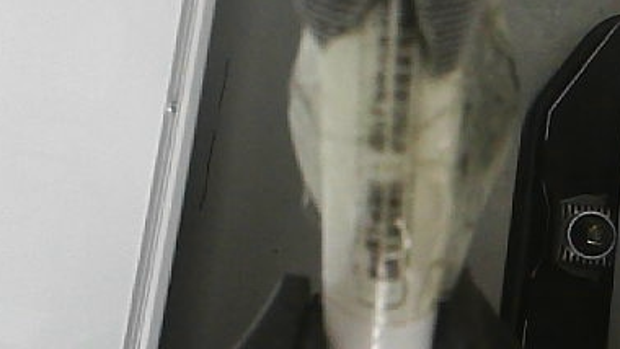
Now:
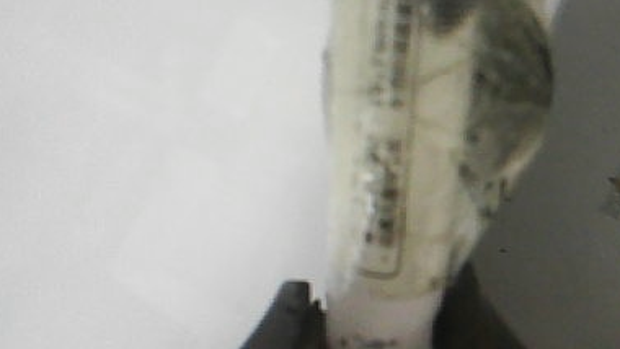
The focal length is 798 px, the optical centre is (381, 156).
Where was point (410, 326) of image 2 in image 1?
moved
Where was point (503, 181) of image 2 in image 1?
moved
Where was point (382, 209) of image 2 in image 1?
moved
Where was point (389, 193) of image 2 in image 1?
moved
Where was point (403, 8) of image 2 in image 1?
moved
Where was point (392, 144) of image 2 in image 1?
moved
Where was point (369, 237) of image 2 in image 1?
moved
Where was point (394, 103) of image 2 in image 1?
moved
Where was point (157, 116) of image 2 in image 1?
out of view
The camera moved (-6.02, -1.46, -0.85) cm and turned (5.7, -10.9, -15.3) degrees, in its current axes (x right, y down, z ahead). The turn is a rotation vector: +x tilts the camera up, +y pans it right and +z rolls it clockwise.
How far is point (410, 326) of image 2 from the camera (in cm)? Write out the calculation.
Same point in image 1: it moved, so can't triangulate
Estimated depth ≈ 9.8 cm
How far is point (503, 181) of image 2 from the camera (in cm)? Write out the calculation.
Same point in image 1: it moved, so can't triangulate
Estimated depth ≈ 10.1 cm
